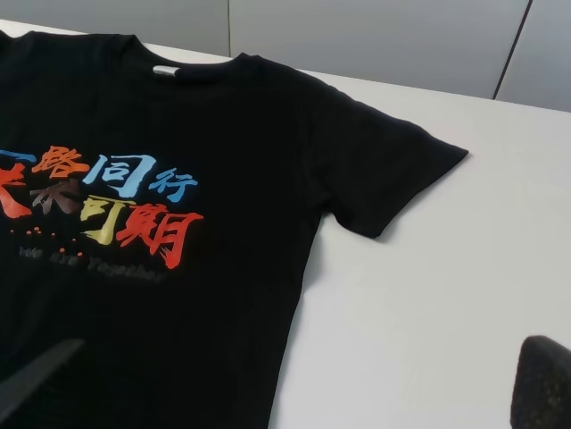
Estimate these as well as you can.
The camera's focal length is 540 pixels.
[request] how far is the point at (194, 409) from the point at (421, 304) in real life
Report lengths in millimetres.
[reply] Just about 199 millimetres.
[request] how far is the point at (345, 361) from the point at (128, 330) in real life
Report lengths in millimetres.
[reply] Just about 169 millimetres.
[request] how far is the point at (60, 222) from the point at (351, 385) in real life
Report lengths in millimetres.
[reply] Just about 295 millimetres.
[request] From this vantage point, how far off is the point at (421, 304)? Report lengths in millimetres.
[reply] I'd say 447 millimetres.
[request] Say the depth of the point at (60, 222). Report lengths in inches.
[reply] The depth is 19.3 inches.
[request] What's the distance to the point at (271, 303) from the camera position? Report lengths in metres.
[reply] Maybe 0.441 metres.
